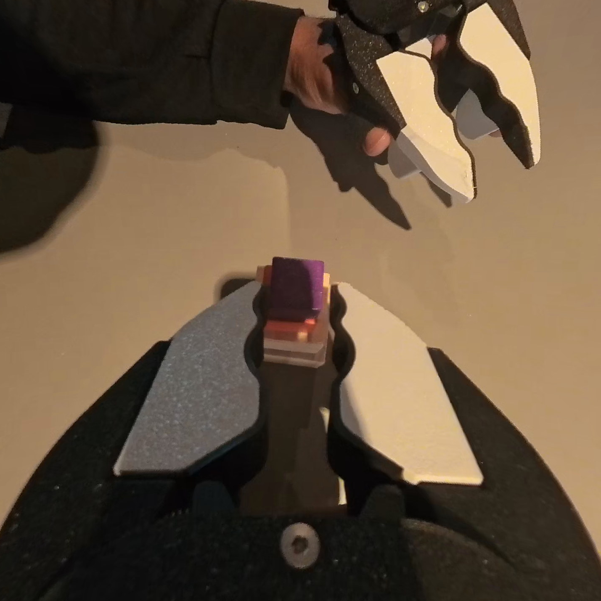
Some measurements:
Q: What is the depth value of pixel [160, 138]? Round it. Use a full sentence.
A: From where the picture was taken, pixel [160, 138] is about 12 inches away.
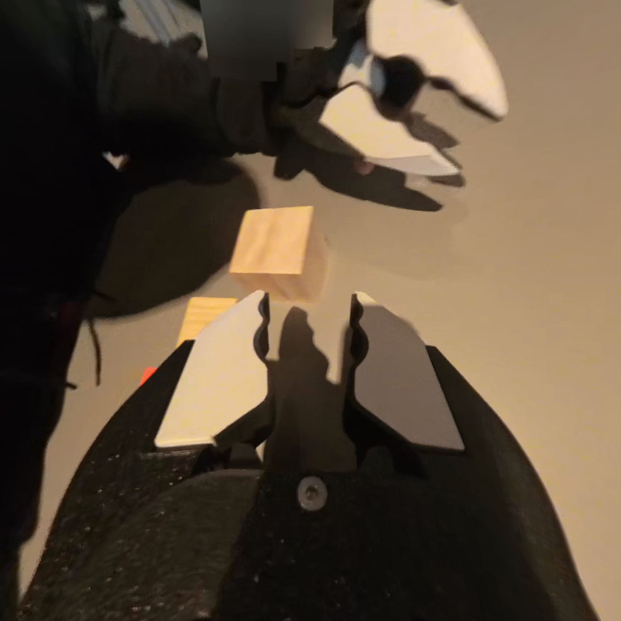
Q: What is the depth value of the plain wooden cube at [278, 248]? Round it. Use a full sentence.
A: From where the picture was taken, the plain wooden cube at [278, 248] is about 7 inches away.
